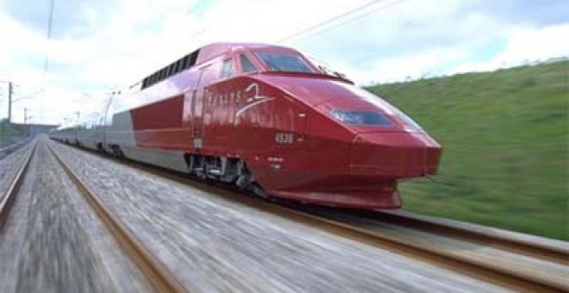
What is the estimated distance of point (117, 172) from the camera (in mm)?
20281

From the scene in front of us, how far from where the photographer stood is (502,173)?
13.5 m

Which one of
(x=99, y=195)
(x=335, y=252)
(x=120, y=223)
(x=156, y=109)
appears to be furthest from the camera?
(x=156, y=109)

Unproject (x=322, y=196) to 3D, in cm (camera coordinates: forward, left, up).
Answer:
(971, -56, -74)

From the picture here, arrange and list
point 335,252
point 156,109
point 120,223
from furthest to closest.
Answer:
point 156,109, point 120,223, point 335,252

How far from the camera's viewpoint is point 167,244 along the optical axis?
25.1 feet

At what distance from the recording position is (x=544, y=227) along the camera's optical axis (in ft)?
31.5

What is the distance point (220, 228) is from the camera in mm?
8805

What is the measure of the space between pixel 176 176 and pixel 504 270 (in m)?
13.6

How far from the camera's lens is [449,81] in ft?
91.4

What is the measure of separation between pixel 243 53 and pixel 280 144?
293 centimetres

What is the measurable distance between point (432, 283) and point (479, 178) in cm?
840

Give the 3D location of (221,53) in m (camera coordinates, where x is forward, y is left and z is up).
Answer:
(13.67, 1.29, 1.91)

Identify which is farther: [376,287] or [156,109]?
[156,109]

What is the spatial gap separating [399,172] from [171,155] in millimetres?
9397

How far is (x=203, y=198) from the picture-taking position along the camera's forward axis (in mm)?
12492

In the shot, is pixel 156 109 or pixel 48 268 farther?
pixel 156 109

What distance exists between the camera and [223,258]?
22.1ft

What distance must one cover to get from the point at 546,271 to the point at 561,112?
10.8 metres

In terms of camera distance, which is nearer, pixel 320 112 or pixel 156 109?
pixel 320 112

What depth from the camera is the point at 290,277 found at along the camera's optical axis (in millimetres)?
5895

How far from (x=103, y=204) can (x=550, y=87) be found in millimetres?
13522

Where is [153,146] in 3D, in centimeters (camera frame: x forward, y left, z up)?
(1948, 383, -1)
